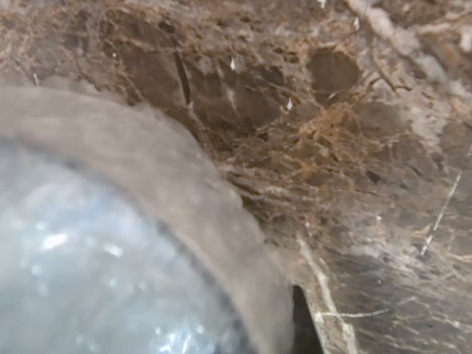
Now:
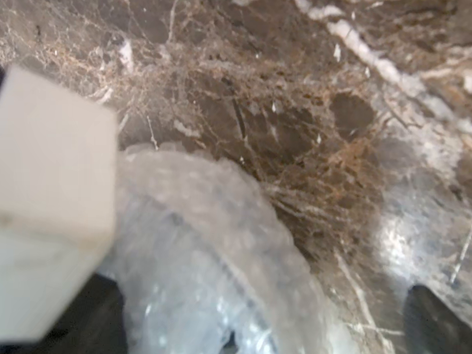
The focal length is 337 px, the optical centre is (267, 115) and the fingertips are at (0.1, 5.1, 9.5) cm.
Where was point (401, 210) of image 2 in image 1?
[378, 183]
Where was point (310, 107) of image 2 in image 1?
[282, 64]
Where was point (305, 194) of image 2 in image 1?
[267, 172]
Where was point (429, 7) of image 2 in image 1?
out of view
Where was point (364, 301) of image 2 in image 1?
[326, 287]
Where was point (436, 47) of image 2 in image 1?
out of view
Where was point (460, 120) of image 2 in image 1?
[452, 81]
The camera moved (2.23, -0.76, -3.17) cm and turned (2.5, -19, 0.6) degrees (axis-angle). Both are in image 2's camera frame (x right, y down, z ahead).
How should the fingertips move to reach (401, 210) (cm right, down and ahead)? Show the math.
In image 1: (378, 183)
Lens distortion: small
Corrected for the turn = (378, 183) rotated by (-2.5, 19, -0.6) degrees = (526, 211)
Disparity in x = 526 - 401 = 125 px
Pixels from centre = 526 - 267 = 259 px
Depth = (focal length × move right - pixels from centre × move ahead) / disparity = (337 × 2.23 - 259 × (-3.17)) / 125 = (751.51 - (-821.03)) / 125 = 1572.54 / 125 = 12.6 cm
Right of the camera ≈ 5.0 cm
Down from the camera ≈ 3.3 cm
Offset = (right, down, depth) - fingertips = (5.0, 3.3, 12.6) - (0.1, 5.1, 9.5) = (4.9, -1.8, 3.1) cm
Between the fingers? no
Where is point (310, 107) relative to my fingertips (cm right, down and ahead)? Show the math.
In image 1: (282, 64)
Lens distortion: small
Corrected for the turn = (282, 64) rotated by (-2.5, 19, -0.6) degrees = (399, 75)
Disparity in x = 399 - 310 = 89 px
Pixels from centre = 399 - 267 = 132 px
Depth = (focal length × move right - pixels from centre × move ahead) / disparity = (337 × 2.23 - 132 × (-3.17)) / 89 = (751.51 - (-418.44)) / 89 = 1169.95 / 89 = 13.1 cm
Right of the camera = (x - centre x) × depth / focal length = (310 - 267) × 13.1 / 337 = 1.7 cm
Down from the camera = (y - centre y) × depth / focal length = (107 - 115) × 13.1 / 337 = -0.3 cm
Offset = (right, down, depth) - fingertips = (1.7, -0.3, 13.1) - (0.1, 5.1, 9.5) = (1.6, -5.4, 3.6) cm
Between the fingers? no
